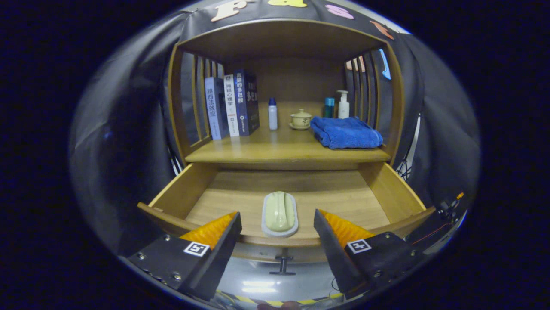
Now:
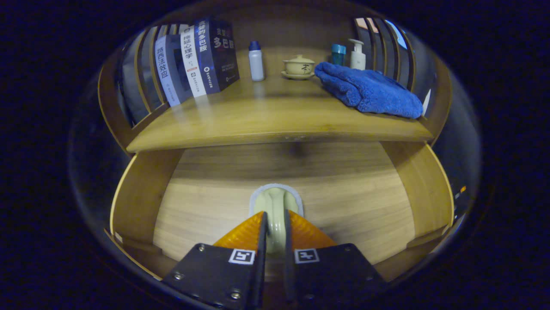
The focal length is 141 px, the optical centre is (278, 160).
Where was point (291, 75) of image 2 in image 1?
[296, 127]
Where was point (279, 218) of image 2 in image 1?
[282, 200]
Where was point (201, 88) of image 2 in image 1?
[236, 131]
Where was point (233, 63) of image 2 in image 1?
[257, 113]
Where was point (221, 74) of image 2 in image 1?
[250, 122]
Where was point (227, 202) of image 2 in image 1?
[249, 203]
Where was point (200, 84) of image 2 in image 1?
[235, 128]
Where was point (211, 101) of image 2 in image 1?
[241, 141]
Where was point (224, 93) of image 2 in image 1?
[251, 137]
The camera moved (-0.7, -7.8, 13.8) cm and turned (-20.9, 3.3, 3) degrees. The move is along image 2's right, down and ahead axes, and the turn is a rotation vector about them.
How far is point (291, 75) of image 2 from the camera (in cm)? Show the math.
Same point in image 1: (296, 127)
Lens distortion: too large to triangulate
Depth ≈ 27.6 cm
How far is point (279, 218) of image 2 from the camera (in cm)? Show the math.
Same point in image 1: (282, 200)
Lens distortion: too large to triangulate
Depth ≈ 13.0 cm
